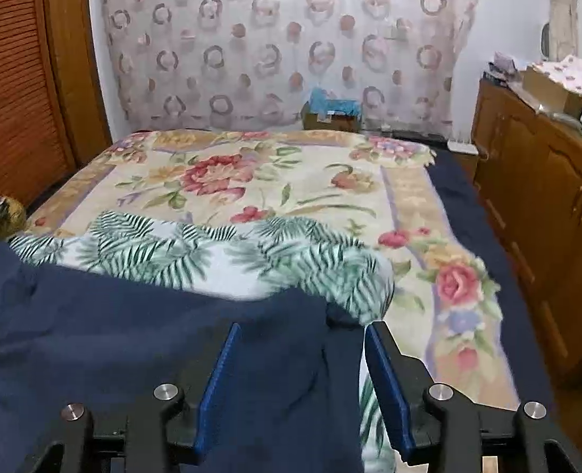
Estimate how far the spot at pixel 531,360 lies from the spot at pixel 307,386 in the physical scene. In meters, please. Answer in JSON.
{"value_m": 0.49}
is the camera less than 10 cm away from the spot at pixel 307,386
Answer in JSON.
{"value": false}
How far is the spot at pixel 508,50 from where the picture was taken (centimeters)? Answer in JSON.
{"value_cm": 137}
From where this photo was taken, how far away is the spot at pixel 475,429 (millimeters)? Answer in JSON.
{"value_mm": 57}
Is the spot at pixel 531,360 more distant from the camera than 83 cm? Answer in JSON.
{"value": false}
